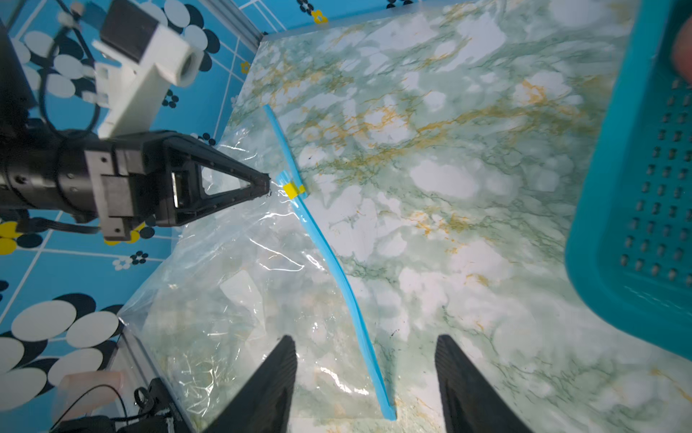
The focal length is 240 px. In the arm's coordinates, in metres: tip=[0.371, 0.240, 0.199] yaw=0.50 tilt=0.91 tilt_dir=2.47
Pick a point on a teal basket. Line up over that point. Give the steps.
Teal basket: at (628, 254)
Spot straight below the gripper: (441, 324)
Offset right in the image ~ 0.156 m
Offset up in the image ~ 0.054 m
Image right, in the arm's axes = (cos(yaw), sin(yaw)) = (cos(0.50), sin(0.50)) = (0.878, 0.479)
Image up, in the arm's axes = (-sin(yaw), cos(yaw)) = (-0.479, 0.878)
Move = offset right * image right + offset up * image up = 0.156 * (0.878, 0.479) + 0.054 * (-0.479, 0.878) = (0.111, 0.122) m
Target = tip + move = (0.371, 0.240) + (0.111, 0.122) = (0.482, 0.362) m
Length of the move = sqrt(0.111**2 + 0.122**2) = 0.165 m
Lined up to begin with (within 0.02 m)? 0.165 >= 0.02, so no
